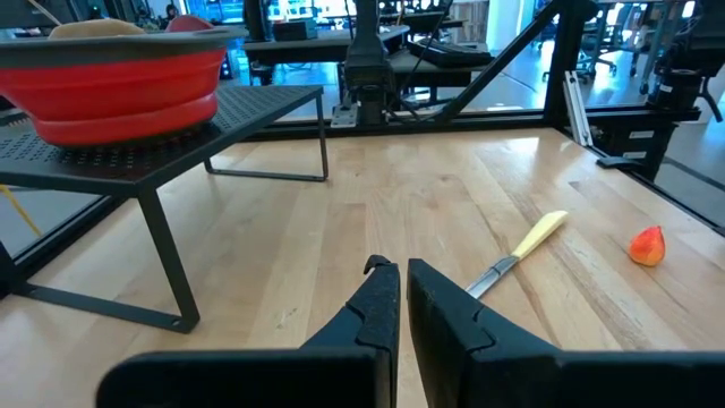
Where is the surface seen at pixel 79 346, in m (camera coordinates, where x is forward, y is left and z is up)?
(0.292, 0.230, -0.111)

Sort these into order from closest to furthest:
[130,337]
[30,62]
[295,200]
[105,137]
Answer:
[30,62] < [105,137] < [130,337] < [295,200]

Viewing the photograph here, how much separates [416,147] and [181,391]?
650 millimetres

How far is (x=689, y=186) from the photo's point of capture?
7.924 ft

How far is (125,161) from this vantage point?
0.266 metres

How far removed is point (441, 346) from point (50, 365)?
1.118 ft

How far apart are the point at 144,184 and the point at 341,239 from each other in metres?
0.217

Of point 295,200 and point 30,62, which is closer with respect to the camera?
point 30,62

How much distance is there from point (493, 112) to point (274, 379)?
2.718 ft

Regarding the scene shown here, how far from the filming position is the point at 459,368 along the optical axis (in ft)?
0.208

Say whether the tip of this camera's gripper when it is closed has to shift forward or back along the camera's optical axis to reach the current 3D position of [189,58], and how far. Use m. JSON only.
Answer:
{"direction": "forward", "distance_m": 0.155}

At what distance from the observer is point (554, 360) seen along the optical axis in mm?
37

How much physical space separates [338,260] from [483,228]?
16.9 cm

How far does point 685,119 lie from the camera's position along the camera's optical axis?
2.391 feet

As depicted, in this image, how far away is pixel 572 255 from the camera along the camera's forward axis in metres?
0.362

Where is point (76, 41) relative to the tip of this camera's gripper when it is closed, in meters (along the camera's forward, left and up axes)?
(0.108, 0.183, 0.119)

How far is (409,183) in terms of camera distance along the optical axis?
536 millimetres

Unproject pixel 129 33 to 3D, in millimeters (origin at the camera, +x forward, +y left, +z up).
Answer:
(283, 184, 136)

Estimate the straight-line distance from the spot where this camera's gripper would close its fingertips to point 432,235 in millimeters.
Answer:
307

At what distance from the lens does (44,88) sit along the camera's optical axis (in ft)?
0.774

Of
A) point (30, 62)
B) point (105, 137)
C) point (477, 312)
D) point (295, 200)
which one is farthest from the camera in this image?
point (295, 200)

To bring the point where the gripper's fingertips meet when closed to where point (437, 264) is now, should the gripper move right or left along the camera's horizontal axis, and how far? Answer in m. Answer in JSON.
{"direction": "right", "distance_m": 0.062}

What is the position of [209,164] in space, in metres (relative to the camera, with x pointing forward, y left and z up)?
(0.629, 0.269, 0.074)

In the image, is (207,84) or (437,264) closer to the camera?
(207,84)

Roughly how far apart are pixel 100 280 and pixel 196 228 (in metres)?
0.113

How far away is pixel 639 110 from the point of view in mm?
748
